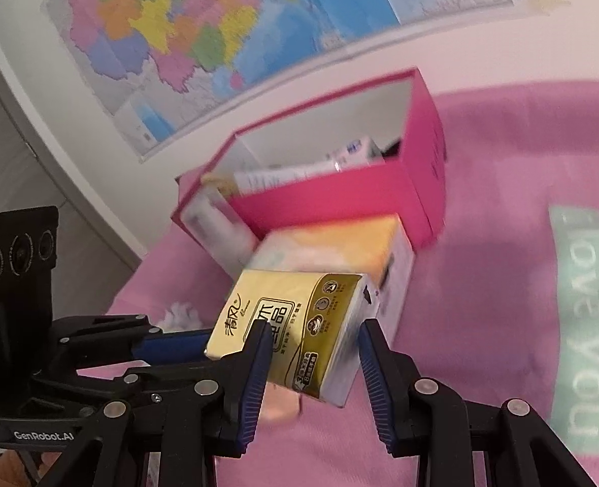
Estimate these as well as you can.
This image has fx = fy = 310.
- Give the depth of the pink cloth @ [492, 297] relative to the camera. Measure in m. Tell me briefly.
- The camera is 0.178 metres from the pink cloth @ [492, 297].
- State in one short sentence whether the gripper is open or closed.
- The gripper is open, with a gap between its jaws.
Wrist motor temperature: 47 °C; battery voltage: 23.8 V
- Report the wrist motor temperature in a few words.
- 47 °C
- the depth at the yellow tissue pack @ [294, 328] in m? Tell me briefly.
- Estimated at 0.118 metres.
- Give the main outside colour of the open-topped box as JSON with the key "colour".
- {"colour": "pink"}
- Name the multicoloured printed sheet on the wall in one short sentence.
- It is a map.
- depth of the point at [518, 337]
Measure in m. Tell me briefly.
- It's 0.148 metres away.
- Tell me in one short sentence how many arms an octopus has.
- An octopus has eight arms.
